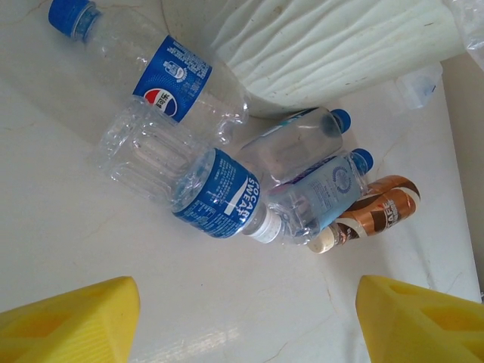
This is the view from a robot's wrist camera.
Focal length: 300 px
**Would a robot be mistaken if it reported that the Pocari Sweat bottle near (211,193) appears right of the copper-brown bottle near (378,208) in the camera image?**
yes

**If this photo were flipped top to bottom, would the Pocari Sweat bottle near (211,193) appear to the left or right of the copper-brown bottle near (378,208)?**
left

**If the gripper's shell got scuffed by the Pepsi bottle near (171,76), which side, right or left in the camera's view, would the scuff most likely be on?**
left

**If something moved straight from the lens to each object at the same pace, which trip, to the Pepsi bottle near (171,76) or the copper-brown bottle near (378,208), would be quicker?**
the Pepsi bottle

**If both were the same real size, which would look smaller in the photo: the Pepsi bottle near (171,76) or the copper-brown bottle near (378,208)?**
the copper-brown bottle

